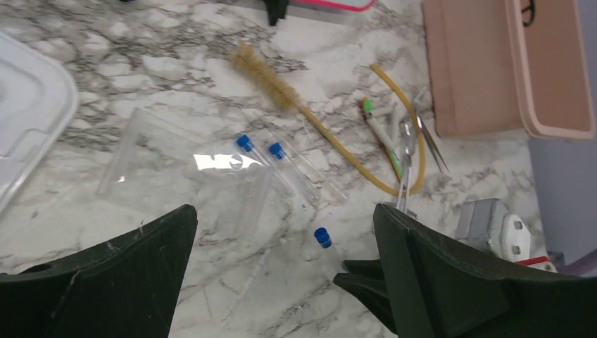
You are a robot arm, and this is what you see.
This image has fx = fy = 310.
[INFO] closer to viewer the spot at <347, 296> vs the spot at <457, 251>: The spot at <457, 251>.
[INFO] sensor-to-spot at <60, 52> distance: 0.250 m.
[INFO] depth difference (the spot at <572, 67> farther than the spot at <261, 22>): 0.130 m.
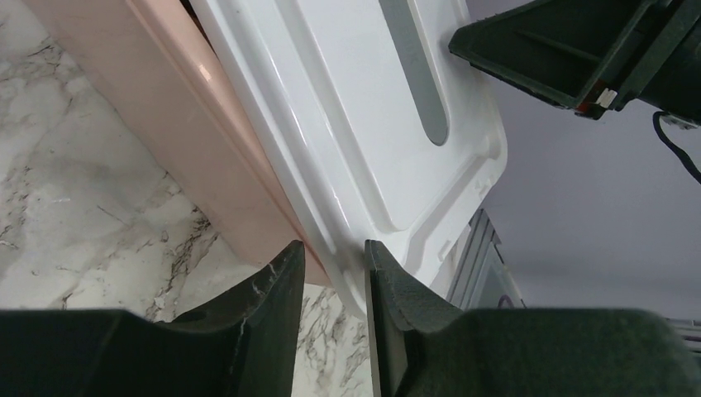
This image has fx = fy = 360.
[INFO] closer to viewer the spot at <298, 159> vs the spot at <116, 174>: The spot at <298, 159>.
[INFO] sensor-to-spot at <583, 56> distance: 0.187 m.
[INFO] depth difference (the spot at <616, 107> farther than the spot at <184, 27>): 0.074 m.
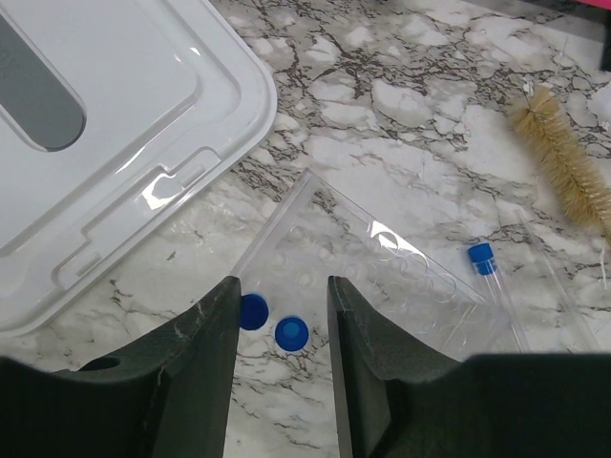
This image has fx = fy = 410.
[INFO] closer to viewer the spot at <111, 408> vs the spot at <358, 310>: The spot at <111, 408>.
[INFO] sensor-to-spot at <185, 22> distance: 0.230 m.
